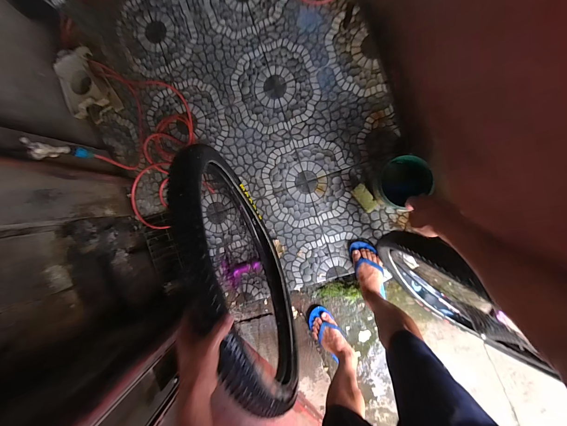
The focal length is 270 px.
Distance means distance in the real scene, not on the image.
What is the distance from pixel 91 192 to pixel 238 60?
29.24 inches

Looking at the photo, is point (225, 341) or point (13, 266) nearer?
point (225, 341)

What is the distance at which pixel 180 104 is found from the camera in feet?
3.704

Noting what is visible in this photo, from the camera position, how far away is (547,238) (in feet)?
1.503

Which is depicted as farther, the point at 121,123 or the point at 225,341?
the point at 121,123

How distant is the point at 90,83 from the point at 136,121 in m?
0.203

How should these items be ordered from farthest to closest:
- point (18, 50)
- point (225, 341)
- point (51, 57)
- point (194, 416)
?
point (51, 57) > point (18, 50) > point (225, 341) > point (194, 416)

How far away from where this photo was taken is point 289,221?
1095 millimetres

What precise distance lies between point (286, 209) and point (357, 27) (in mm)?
738

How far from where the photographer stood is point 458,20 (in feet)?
1.918

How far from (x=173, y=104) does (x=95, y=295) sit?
793mm

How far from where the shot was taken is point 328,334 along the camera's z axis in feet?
3.502

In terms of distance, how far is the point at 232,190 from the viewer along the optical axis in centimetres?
94.9

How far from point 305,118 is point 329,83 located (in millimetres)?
160

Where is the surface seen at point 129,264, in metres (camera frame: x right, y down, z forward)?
(-0.624, 0.209, 1.102)

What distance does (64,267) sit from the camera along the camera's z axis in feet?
2.851

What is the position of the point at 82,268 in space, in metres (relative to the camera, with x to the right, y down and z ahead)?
(-0.686, 0.189, 0.926)

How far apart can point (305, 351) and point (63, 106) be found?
55.63 inches

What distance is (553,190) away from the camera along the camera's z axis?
0.443 metres

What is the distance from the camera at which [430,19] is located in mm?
664

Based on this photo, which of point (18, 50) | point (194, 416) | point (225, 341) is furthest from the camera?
point (18, 50)

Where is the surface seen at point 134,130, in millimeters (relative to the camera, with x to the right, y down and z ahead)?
(-634, -349, 1155)

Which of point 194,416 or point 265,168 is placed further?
point 265,168
